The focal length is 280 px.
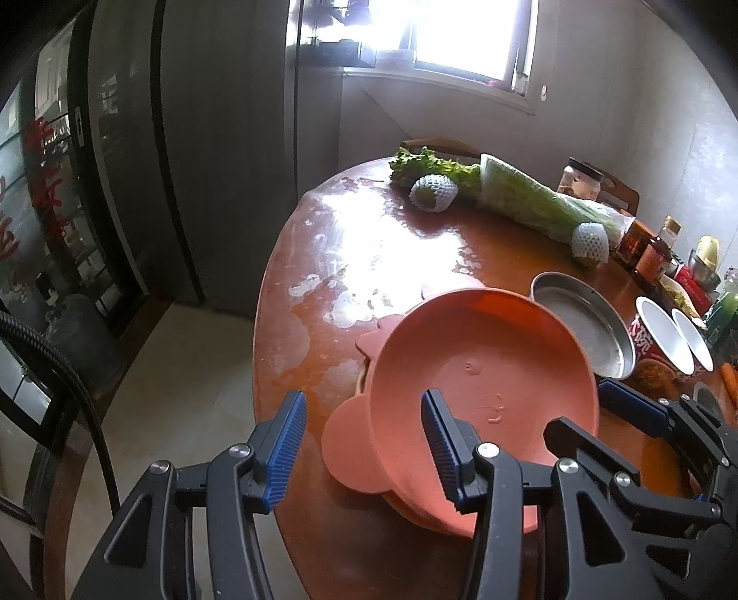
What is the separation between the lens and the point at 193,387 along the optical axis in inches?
36.51

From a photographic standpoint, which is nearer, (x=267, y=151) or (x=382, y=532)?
(x=382, y=532)

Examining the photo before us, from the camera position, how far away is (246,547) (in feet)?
0.143

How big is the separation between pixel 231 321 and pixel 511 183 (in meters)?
1.182

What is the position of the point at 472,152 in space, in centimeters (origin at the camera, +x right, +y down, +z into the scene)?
(48.1, -77.2, 105.3)

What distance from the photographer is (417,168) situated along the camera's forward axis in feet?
1.194

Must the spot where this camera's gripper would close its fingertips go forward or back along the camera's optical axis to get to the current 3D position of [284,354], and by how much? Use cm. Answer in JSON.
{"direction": "forward", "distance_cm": 5.1}

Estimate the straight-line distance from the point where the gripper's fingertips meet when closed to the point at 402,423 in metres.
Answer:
0.024

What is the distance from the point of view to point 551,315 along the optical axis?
6.37 inches

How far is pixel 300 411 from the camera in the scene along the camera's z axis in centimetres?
11.0

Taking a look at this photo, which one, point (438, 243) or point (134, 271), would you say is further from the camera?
point (134, 271)

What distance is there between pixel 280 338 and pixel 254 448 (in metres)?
0.116

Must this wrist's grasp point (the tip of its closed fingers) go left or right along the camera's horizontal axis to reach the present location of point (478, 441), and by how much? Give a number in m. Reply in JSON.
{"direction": "right", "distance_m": 0.037}

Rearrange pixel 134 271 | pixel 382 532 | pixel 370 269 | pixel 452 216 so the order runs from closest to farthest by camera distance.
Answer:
pixel 382 532 < pixel 370 269 < pixel 452 216 < pixel 134 271

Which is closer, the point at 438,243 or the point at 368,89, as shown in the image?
the point at 438,243

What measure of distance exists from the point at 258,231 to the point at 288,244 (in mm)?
684

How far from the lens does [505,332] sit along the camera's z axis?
17.5cm

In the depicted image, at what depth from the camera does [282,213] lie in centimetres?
79.5

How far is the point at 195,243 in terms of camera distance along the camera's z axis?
0.919 meters

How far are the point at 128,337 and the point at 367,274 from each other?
1404mm

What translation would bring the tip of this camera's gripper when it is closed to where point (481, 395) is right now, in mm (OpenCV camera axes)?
(68, 8, 24)

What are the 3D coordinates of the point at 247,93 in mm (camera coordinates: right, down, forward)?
(-319, -612, 520)

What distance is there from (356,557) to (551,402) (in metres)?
0.140

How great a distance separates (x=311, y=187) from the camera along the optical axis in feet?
3.111

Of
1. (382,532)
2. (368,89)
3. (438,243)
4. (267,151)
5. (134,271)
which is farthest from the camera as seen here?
(134,271)

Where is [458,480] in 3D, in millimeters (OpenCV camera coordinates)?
(26, 45, 68)

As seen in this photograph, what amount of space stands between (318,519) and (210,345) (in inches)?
45.08
